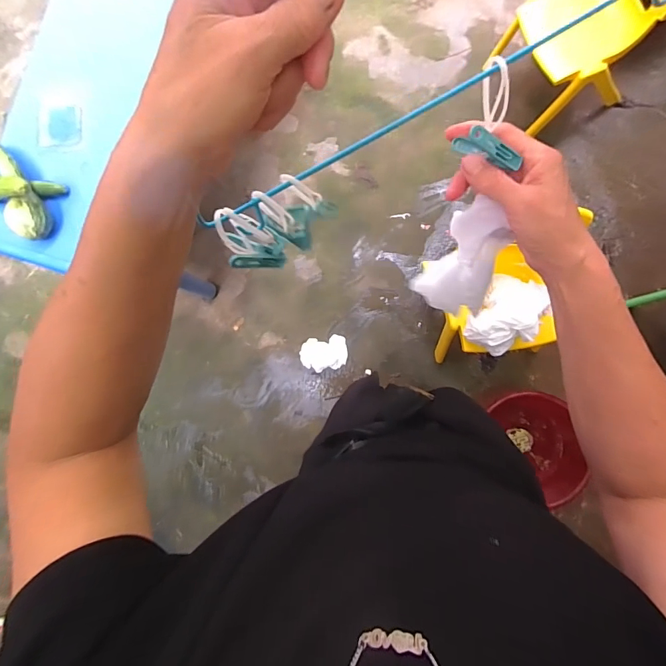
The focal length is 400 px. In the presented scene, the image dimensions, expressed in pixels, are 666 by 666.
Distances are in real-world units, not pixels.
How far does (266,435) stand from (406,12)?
60.66 inches

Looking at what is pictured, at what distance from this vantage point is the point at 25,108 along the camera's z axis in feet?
3.703

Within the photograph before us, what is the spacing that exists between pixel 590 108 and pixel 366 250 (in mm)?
863

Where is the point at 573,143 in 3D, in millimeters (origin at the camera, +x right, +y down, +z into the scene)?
(803, -630, 1331)

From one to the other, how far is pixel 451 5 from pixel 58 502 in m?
1.840

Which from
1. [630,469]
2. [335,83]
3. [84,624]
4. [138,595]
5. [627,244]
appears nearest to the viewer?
[84,624]

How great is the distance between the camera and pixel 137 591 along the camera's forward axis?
0.228 metres

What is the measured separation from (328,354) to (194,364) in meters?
0.469

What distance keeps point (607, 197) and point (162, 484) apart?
5.775 feet

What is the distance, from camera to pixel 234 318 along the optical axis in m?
1.416

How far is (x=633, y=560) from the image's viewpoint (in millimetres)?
292

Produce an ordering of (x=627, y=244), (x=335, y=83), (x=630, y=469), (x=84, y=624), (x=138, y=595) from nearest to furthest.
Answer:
(x=84, y=624) < (x=138, y=595) < (x=630, y=469) < (x=627, y=244) < (x=335, y=83)

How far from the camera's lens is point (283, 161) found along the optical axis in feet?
4.667

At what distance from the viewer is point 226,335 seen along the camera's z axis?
1.406 m

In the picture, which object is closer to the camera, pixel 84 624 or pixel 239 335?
pixel 84 624

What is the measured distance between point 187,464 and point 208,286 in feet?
2.026

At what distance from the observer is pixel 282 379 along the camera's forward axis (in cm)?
138.4

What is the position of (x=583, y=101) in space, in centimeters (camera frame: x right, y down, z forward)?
(82.9, -76.5, 132.0)

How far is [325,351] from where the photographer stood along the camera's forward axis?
1361 millimetres

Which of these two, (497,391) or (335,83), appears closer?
(497,391)

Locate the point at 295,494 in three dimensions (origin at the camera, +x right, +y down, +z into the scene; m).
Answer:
(-0.030, 0.130, 0.322)

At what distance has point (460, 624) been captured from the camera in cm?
33.0

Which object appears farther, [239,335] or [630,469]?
[239,335]
